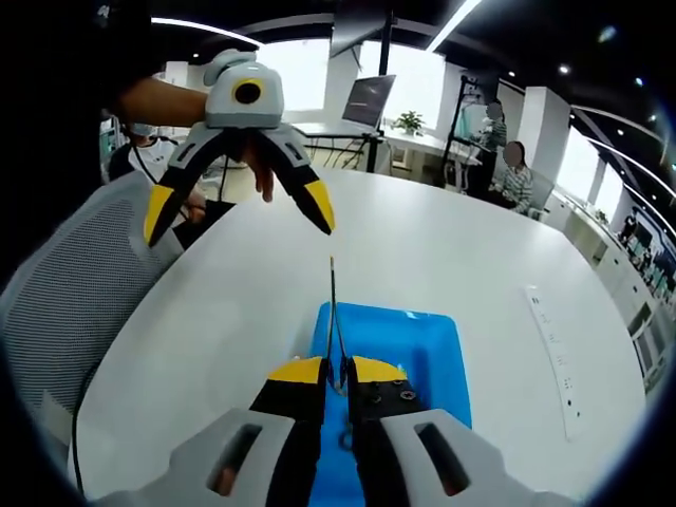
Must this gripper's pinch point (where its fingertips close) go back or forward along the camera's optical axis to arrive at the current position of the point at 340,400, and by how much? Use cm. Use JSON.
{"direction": "forward", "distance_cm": 3.8}

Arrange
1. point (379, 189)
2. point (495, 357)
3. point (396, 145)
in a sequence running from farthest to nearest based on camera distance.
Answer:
point (396, 145)
point (379, 189)
point (495, 357)

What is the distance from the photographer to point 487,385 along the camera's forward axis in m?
0.173

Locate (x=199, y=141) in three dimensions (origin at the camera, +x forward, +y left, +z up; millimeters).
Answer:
(154, 129, 108)

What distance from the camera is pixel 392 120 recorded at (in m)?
3.108

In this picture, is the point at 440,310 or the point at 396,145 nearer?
the point at 440,310

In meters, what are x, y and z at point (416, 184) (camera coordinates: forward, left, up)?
(0.659, -0.247, 0.237)

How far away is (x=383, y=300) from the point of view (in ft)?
0.869

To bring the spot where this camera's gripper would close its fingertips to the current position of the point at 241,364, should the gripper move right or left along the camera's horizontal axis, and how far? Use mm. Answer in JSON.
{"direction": "left", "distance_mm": 97}

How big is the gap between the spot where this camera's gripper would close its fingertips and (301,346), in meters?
0.093

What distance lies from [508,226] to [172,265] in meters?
0.792

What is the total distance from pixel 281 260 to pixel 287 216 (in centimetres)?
13.1

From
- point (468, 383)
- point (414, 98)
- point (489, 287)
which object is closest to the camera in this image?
point (468, 383)

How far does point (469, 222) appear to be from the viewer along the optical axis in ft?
1.586

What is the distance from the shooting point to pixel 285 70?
3029 millimetres

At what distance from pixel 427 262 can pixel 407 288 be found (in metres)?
0.078

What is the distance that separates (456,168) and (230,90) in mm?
2266

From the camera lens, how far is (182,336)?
187mm

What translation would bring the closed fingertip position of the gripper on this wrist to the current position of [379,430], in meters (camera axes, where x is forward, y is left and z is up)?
(-0.074, -0.008, 0.010)

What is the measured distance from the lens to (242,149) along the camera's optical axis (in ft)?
0.653

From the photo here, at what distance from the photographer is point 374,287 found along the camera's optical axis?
28.1 cm

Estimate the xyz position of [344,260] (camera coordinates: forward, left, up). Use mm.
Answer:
(318, -8, -3)

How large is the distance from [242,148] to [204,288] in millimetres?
175

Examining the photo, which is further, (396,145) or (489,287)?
(396,145)

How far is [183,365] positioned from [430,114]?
4371mm

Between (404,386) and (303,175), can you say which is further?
(303,175)

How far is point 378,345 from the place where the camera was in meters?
0.207
